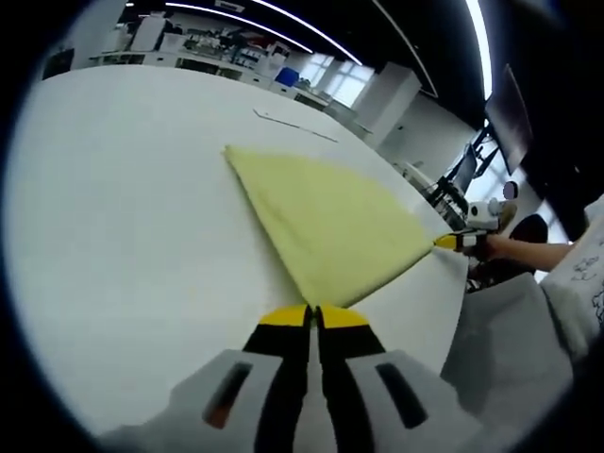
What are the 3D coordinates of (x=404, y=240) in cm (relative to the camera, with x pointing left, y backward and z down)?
(-15.5, -30.3, 3.1)

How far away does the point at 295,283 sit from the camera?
0.147 metres

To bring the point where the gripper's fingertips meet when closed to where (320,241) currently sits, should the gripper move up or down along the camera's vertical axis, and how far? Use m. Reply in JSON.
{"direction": "up", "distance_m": 0.031}

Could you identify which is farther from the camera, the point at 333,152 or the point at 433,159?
the point at 433,159

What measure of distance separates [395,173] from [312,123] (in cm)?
44.3

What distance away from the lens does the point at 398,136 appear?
476.6 centimetres

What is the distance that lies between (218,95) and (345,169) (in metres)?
0.407

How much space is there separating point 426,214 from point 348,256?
523 mm

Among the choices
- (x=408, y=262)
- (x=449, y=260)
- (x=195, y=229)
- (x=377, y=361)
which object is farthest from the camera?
(x=449, y=260)

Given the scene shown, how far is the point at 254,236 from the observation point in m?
0.161

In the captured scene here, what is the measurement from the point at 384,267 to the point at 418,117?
5792 millimetres

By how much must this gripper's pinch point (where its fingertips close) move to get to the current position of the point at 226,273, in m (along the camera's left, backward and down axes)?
(0.055, -0.001, -0.015)

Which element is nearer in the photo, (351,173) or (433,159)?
(351,173)

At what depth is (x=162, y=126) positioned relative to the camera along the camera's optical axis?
20.1cm

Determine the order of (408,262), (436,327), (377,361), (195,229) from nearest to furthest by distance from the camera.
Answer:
(377,361) → (195,229) → (436,327) → (408,262)

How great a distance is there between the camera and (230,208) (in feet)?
0.560

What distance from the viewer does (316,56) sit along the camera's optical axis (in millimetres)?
5537

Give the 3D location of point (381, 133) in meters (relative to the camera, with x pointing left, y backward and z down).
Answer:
(-1.739, -4.323, -2.144)

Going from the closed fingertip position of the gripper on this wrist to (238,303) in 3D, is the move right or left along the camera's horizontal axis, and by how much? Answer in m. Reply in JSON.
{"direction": "left", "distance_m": 0.043}

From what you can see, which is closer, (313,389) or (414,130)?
(313,389)

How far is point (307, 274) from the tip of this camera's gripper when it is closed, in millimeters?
31

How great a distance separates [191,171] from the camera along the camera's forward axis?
0.175 metres

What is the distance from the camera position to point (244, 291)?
0.401 ft

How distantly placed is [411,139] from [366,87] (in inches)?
76.83

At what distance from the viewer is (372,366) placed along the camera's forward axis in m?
0.053

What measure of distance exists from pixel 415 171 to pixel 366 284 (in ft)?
7.883

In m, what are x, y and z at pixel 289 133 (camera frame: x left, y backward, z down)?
(0.050, -0.430, -0.204)
